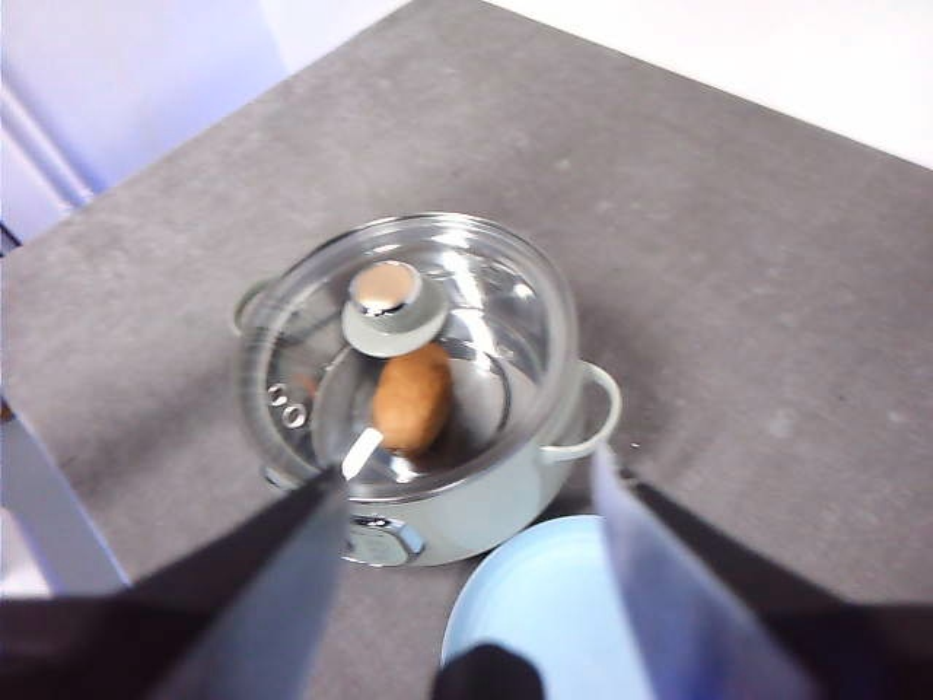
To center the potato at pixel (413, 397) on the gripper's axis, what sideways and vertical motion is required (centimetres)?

left 4.5 cm / down 12.7 cm

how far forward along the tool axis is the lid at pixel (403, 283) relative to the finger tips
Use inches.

about 10.8 in

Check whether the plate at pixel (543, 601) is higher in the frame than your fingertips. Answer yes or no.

no

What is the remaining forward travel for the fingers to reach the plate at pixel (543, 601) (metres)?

about 0.257 m

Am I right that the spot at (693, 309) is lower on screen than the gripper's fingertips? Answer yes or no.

no

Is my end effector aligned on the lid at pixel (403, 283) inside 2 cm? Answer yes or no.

no

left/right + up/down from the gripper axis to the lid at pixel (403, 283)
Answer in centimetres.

left 4.5 cm / down 3.7 cm

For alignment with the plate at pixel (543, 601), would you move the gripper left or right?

right

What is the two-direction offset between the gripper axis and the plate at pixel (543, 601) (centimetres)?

right 4.7 cm / down 26.7 cm

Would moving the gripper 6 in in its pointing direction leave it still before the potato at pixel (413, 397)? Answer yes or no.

yes

